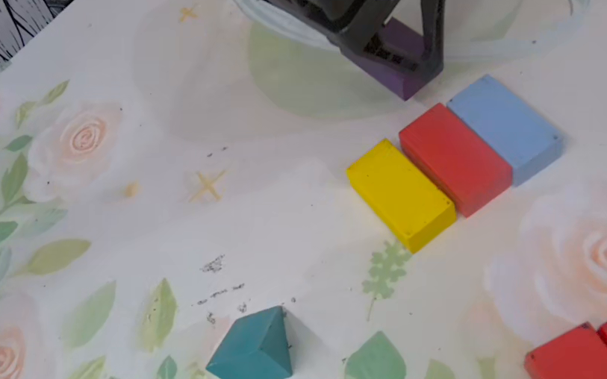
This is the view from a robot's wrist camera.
Question: Estimate the distance from the camera to the teal triangle located at (x=254, y=354). Round it.
Answer: about 23 cm

Question: camera distance: the surface at (x=139, y=17) less than the surface at (x=304, y=359)? Write 1 for yes and 0 for no.
Answer: 0

Question: What's the difference between how far the surface at (x=198, y=212) is and how far the surface at (x=480, y=318) is from the camera? Round it.
Answer: about 10 cm

Question: Between the surface at (x=6, y=266) and the surface at (x=268, y=312), which is further from where the shot was taken?
Answer: the surface at (x=6, y=266)

Question: What's the length of the vector from the teal triangle located at (x=254, y=354) to the surface at (x=480, y=318)? Round it.
Answer: about 11 cm

Question: I'd like the distance from the camera to the surface at (x=33, y=365). Round it.
Answer: about 31 cm

